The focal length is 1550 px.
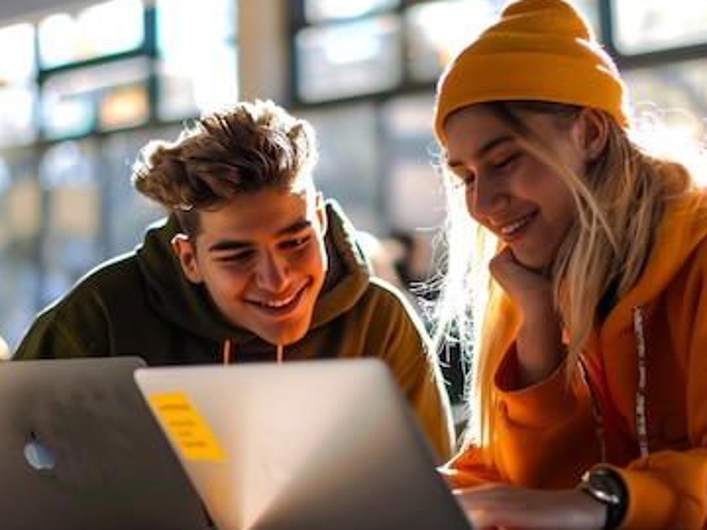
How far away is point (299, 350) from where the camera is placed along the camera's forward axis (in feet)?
7.04

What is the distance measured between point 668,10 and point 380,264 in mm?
3757

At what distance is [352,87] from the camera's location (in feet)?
27.5

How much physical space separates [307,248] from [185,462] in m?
0.66

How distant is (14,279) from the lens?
10489mm

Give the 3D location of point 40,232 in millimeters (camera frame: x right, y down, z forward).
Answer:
(-2043, -211, 10191)

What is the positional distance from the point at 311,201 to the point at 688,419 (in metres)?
0.64

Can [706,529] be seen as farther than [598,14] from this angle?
No

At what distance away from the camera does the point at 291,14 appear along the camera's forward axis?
8.72 metres

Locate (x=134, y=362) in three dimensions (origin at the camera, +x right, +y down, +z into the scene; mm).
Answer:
(-190, 84, 1351)

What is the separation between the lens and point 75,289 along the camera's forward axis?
2.19 m

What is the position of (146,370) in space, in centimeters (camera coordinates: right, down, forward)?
(-17, 9, 130)

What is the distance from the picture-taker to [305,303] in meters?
2.01

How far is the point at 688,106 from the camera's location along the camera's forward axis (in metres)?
7.09

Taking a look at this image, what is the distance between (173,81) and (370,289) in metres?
7.14

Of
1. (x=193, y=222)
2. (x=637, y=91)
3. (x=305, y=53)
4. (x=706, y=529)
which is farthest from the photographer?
(x=305, y=53)

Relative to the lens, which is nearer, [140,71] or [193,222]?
[193,222]

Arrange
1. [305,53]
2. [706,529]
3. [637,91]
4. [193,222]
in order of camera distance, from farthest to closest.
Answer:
[305,53] > [637,91] > [193,222] > [706,529]

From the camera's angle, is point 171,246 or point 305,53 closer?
point 171,246

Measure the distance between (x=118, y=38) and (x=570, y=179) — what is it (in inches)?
321

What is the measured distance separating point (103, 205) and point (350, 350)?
7.76m

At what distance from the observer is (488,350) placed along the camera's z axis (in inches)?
68.8

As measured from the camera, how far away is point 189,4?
9087mm
